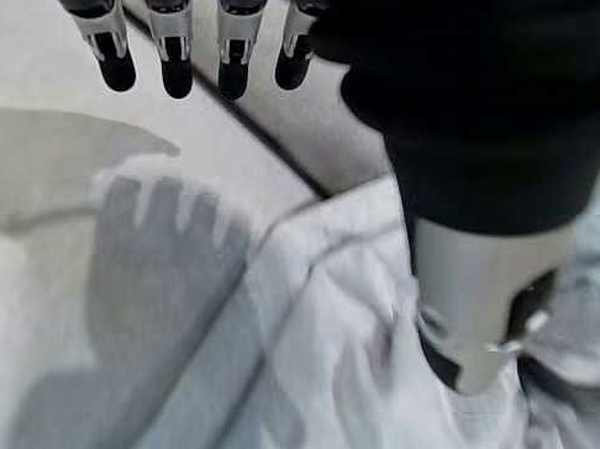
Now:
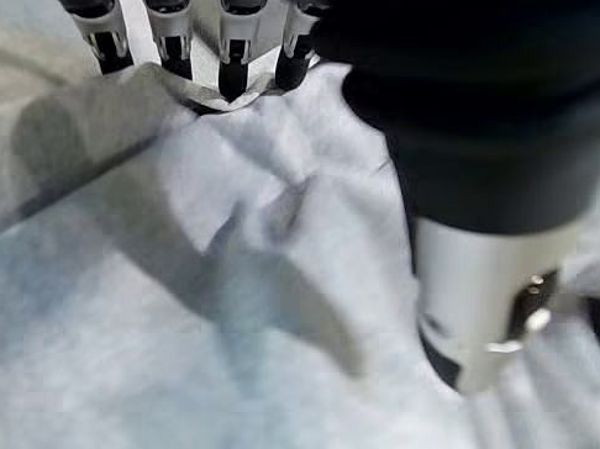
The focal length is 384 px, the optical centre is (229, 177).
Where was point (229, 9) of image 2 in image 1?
on the gripper
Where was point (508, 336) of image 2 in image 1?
on the gripper
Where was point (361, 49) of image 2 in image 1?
on the gripper
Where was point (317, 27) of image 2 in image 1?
on the gripper
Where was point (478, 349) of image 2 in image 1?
on the gripper
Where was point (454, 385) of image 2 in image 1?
on the gripper
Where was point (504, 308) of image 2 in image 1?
on the gripper
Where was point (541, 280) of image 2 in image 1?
on the gripper
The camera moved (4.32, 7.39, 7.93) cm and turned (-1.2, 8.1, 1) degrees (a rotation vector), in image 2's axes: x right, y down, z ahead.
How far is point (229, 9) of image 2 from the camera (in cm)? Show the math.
Same point in image 1: it moves with the camera, so can't triangulate
Depth ≈ 12.1 cm
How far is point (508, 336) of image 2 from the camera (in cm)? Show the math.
Same point in image 1: it moves with the camera, so can't triangulate
Depth ≈ 7.7 cm
